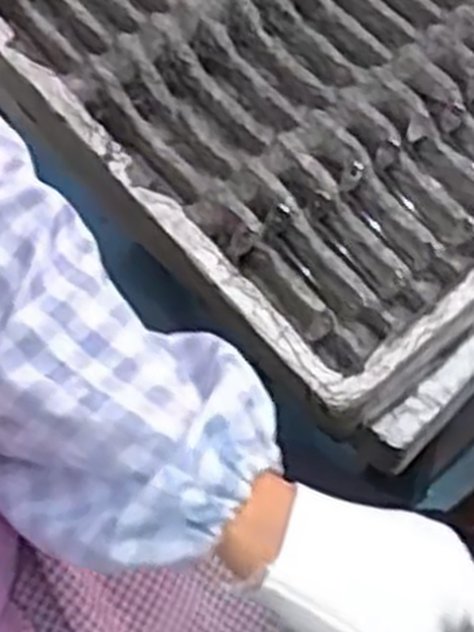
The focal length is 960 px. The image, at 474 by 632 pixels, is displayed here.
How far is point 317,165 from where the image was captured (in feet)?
2.407

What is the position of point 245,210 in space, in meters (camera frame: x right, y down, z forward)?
(0.007, -0.080, 0.718)

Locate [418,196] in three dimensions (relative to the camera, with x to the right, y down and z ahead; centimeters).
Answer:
(14.5, -9.6, 75.6)

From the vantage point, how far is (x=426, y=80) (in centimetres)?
77.4

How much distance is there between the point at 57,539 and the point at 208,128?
469 millimetres

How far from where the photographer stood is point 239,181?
73.5 cm

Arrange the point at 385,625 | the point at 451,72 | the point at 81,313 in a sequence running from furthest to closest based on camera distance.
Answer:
the point at 451,72
the point at 81,313
the point at 385,625

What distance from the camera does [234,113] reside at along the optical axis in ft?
2.607

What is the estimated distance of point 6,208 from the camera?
0.421m

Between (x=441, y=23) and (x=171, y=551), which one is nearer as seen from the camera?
(x=171, y=551)

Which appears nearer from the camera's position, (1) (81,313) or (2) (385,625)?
(2) (385,625)

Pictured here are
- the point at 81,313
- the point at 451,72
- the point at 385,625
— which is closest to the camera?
the point at 385,625

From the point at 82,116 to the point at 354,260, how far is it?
9.57 inches

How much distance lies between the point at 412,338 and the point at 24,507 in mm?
314

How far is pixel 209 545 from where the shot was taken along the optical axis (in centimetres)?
39.3

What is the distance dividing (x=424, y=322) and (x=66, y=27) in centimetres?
43.1

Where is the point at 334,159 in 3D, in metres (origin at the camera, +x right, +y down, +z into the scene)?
(0.078, -0.125, 0.756)

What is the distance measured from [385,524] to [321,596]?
0.045 m

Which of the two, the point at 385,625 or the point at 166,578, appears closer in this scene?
the point at 385,625

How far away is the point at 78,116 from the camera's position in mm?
754

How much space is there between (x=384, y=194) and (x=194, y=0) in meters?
0.241

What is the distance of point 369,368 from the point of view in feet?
2.150

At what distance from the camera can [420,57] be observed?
77.9cm
